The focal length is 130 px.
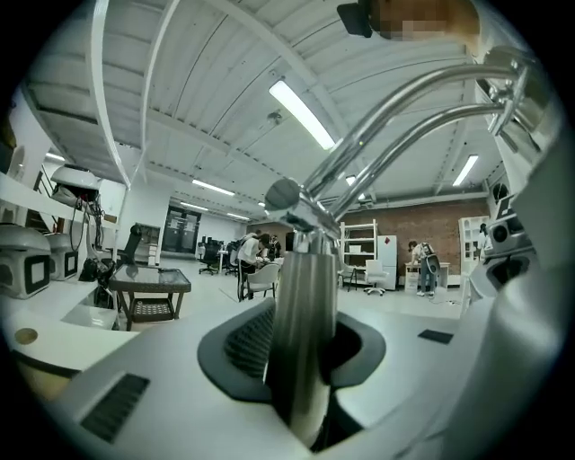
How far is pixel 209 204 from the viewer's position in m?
4.868

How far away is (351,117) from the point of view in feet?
4.992

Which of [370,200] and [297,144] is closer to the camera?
[297,144]

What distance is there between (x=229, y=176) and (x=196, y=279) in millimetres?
2878

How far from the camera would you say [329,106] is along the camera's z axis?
1249mm

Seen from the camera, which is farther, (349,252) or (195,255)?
(195,255)

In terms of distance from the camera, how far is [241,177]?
11.503 ft

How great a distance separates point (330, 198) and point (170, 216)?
19.949 ft

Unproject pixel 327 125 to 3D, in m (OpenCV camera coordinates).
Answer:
(0.650, -1.581, 1.755)

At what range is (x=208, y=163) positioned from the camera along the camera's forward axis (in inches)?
112.23

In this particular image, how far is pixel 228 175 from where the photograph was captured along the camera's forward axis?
3433mm

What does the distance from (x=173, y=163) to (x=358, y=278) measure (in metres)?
5.997

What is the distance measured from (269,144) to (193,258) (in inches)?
203.00

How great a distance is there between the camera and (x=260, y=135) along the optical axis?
6.795ft

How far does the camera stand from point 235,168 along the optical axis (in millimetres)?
3084

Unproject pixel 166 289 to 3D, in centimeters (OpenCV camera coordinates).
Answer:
(-86.7, 45.6, 75.3)

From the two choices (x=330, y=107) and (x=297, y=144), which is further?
(x=297, y=144)

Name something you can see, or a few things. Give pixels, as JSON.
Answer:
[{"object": "upright lamp post", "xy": [305, 331]}]
